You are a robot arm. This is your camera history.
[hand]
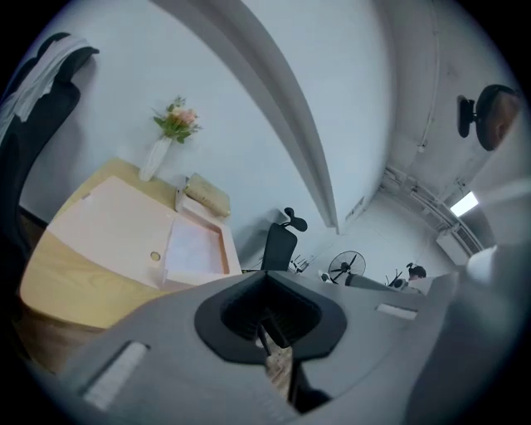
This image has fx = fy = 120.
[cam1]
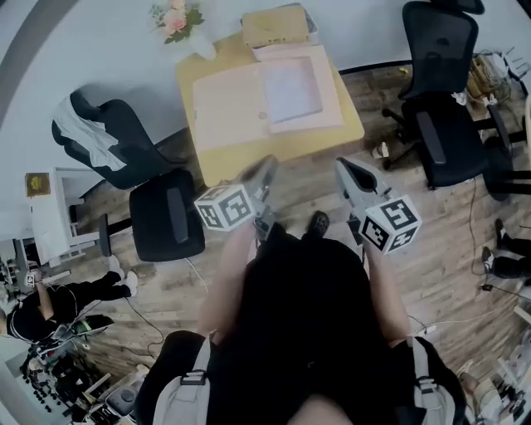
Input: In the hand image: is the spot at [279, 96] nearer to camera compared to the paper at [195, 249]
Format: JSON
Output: {"value": false}
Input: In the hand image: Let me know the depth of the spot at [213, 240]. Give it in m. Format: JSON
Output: {"value_m": 0.507}
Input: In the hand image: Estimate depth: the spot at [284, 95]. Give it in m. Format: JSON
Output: {"value_m": 0.534}
